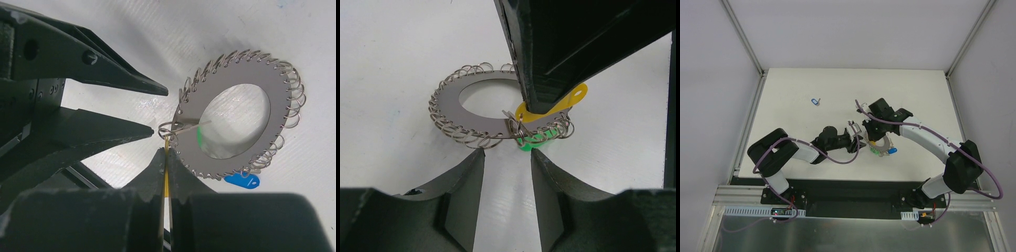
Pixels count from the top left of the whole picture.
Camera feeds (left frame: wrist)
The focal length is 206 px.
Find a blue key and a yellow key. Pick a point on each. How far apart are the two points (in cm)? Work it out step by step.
Blue key: pixel (241, 181), depth ≈ 27.3 cm
Yellow key: pixel (166, 157), depth ≈ 12.4 cm
Offset in the image plane ≈ 11.3 cm
Depth offset = 27.3 - 12.4 = 14.9 cm
Distance = √(offset in the image plane² + depth offset²) = √(11.3² + 14.9²) = 18.7 cm
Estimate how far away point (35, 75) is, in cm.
8.0
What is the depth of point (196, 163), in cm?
24.9
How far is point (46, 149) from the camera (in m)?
0.11
